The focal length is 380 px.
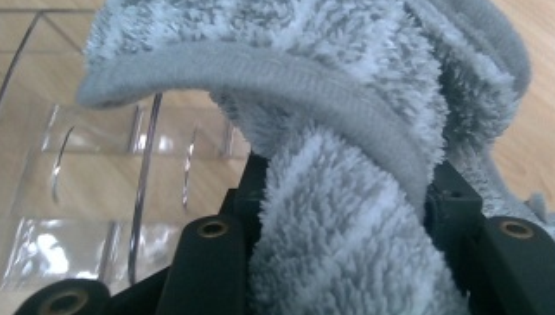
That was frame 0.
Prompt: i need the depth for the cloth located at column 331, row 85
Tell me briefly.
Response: Close to 73 mm.

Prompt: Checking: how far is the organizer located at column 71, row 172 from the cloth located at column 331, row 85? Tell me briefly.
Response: My estimate is 304 mm.

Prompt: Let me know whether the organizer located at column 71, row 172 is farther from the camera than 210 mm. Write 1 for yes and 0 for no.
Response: 1

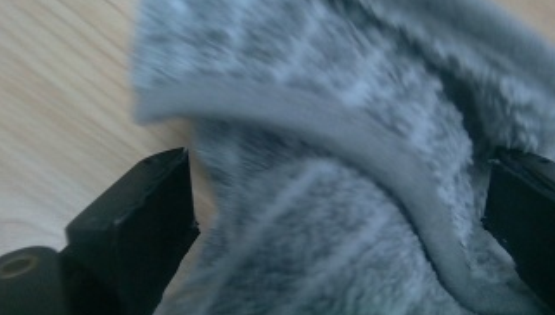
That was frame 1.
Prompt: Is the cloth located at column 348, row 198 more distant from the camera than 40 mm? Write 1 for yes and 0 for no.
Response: 1

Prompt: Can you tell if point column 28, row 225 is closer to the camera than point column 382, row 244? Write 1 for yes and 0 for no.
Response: 0

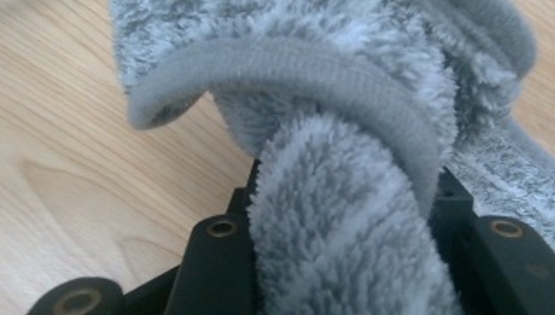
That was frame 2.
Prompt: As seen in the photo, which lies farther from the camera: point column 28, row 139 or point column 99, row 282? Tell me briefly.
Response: Point column 28, row 139 is the more distant one.

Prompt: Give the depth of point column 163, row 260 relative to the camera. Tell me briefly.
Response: The depth is 155 mm.

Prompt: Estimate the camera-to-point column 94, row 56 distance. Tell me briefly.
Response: It's about 176 mm away.

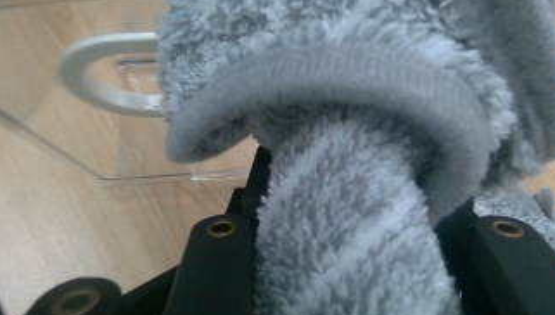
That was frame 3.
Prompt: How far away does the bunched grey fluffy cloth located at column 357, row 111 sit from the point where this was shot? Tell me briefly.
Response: 65 mm or so.

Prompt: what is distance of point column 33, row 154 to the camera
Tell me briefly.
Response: I'd estimate 222 mm.

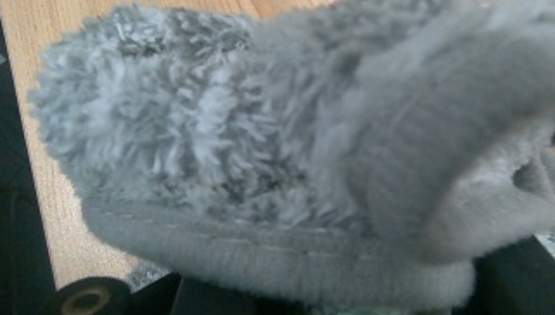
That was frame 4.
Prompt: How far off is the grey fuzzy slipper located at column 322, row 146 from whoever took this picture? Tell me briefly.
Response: Close to 65 mm.

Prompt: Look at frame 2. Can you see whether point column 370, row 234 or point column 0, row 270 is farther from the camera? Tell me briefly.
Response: Point column 0, row 270 lies farther out.

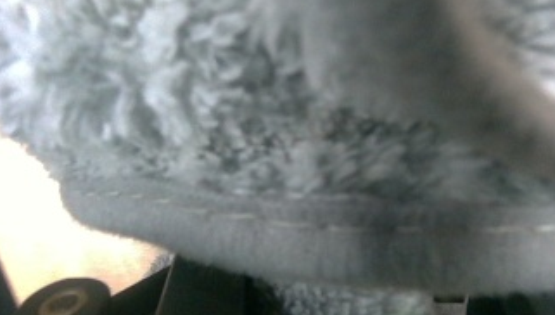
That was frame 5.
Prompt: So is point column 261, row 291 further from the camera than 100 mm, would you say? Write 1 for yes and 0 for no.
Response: 0

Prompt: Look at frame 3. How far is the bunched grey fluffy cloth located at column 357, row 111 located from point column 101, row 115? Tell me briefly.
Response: Roughly 204 mm in a straight line.

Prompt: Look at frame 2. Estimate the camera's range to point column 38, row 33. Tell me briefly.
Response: Around 181 mm.

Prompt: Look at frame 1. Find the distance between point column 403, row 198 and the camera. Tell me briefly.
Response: About 93 mm.

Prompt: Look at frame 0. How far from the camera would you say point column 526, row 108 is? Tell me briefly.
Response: It's about 290 mm away.

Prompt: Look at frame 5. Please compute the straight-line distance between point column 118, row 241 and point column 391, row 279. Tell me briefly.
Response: ~90 mm

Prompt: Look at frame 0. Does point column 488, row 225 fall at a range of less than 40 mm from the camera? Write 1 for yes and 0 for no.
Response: 0

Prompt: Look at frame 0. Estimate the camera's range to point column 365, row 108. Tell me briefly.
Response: 73 mm from the camera.

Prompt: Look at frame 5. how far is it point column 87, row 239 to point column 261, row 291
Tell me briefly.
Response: Close to 81 mm.

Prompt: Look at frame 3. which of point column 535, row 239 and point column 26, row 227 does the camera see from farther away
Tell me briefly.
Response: Looks like point column 26, row 227.

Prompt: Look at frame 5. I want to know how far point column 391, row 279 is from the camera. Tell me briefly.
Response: Roughly 59 mm from the viewpoint.

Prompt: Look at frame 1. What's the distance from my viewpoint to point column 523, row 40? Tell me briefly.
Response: I'd say 92 mm.

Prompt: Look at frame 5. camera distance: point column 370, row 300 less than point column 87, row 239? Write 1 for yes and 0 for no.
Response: 1

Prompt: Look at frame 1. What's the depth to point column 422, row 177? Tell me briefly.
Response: The depth is 93 mm.

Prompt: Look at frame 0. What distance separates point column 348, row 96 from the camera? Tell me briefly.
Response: Looks like 73 mm.

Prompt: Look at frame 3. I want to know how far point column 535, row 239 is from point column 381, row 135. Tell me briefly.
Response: Somewhere around 36 mm.

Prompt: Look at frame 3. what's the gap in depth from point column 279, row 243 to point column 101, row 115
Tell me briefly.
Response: The gap is 162 mm.

